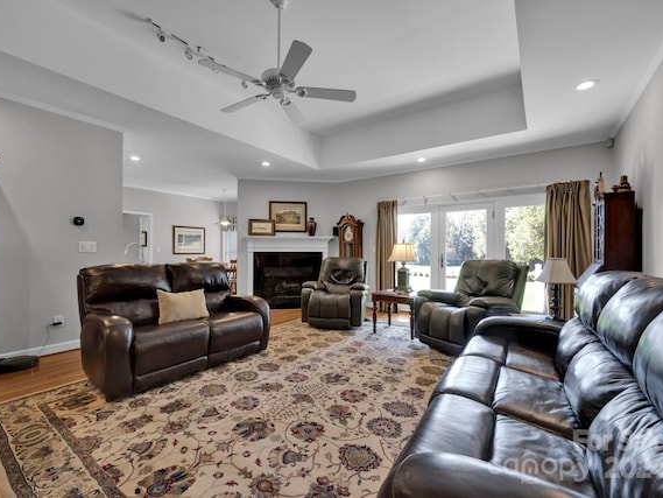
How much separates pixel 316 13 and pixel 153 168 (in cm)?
435

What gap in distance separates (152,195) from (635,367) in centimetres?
861

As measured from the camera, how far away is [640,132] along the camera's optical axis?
2933mm

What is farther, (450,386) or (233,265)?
(233,265)

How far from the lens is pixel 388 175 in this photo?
5.82 meters

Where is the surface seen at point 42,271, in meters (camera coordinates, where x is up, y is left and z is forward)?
(-0.23, 3.05, 3.19)

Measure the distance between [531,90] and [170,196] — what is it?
7.84 metres

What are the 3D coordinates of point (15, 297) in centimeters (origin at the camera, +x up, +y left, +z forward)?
(-49, 315, 301)

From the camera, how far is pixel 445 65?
330cm

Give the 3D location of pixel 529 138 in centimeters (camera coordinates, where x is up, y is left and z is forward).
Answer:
(138, -245, 400)

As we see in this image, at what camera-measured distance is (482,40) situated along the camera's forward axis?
288 centimetres

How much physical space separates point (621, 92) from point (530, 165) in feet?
5.49

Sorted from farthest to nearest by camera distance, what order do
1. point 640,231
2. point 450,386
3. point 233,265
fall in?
point 233,265
point 640,231
point 450,386

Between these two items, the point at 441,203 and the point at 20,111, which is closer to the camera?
the point at 20,111

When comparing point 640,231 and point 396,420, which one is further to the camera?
point 640,231

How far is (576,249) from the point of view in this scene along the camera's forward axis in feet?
13.5

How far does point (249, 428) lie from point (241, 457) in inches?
10.5

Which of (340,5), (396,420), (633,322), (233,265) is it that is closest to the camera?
(633,322)

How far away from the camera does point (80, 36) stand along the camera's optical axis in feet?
8.34

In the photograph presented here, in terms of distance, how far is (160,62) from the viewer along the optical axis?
3.11m

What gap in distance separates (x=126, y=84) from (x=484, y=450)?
373 cm

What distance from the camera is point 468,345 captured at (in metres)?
2.22

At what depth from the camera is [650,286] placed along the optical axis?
1.37 m
